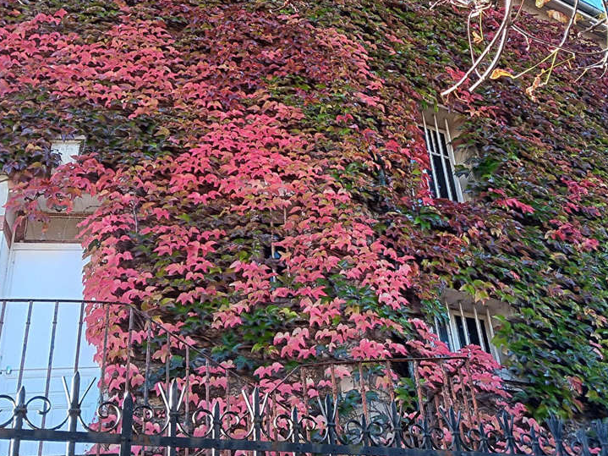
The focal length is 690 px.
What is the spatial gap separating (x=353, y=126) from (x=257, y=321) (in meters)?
2.49

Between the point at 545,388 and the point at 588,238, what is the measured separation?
95.2 inches

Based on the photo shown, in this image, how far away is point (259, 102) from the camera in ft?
23.9

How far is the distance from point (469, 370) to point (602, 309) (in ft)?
8.61

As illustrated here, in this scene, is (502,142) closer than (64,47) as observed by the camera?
No

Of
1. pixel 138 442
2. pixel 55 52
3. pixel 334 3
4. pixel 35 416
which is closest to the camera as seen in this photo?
pixel 138 442

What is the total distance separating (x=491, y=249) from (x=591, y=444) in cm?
220

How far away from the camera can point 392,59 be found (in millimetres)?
8318

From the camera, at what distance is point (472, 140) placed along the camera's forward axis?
854cm

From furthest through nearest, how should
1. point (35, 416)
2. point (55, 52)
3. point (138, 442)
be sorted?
point (55, 52) > point (35, 416) > point (138, 442)

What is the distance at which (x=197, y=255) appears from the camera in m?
6.13

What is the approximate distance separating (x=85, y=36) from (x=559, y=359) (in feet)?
19.5

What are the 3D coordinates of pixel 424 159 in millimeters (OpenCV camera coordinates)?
(1379, -786, 7827)

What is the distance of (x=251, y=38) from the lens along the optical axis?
25.3 ft

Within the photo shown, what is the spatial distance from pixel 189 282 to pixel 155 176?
3.89ft

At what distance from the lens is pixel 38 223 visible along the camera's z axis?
6566 millimetres

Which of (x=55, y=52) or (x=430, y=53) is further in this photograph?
(x=430, y=53)

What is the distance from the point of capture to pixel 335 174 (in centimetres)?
685

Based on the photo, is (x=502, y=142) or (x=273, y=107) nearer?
(x=273, y=107)

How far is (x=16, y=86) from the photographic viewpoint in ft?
22.3

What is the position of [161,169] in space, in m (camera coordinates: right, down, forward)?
(-1.31, -0.55, 6.52)

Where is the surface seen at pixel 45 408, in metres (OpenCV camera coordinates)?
(-1.34, 0.93, 3.76)

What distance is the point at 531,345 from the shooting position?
23.0 feet
